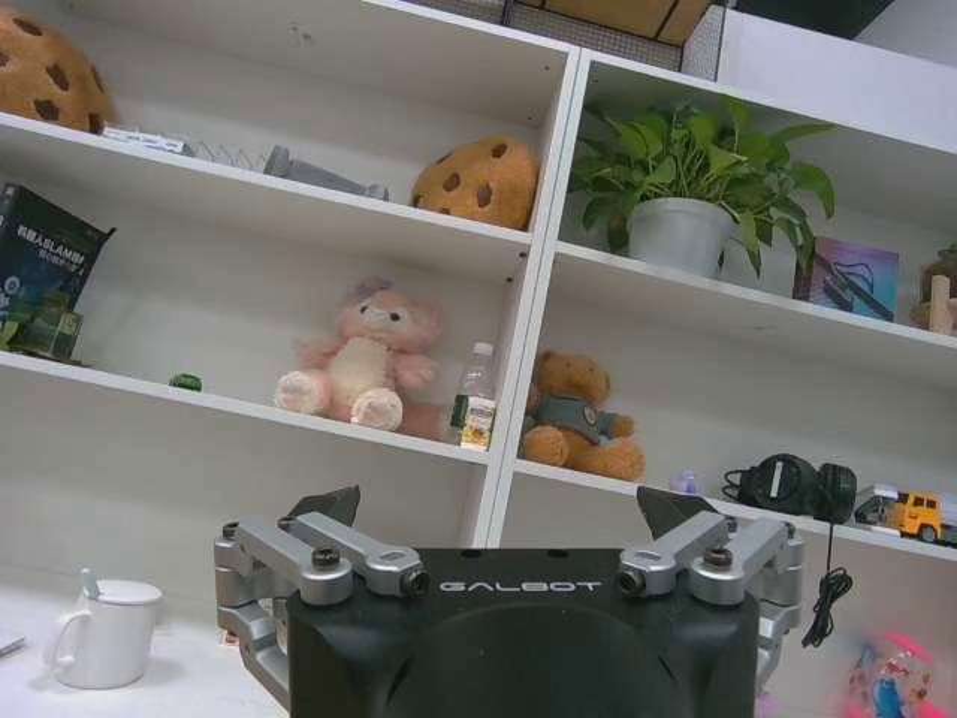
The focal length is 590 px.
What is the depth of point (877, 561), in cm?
113.2
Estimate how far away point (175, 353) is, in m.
1.068
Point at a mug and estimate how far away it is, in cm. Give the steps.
Location: (103, 630)
Edges: (60, 624), (150, 645)
Size in the image = √((150 - 60)² + (645 - 624)²) = 92 px
True size ≈ 10.0 cm
Distance = focal length × true size / size in the image = 590 × 10.0 / 92 = 64.1 cm
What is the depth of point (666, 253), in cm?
96.1
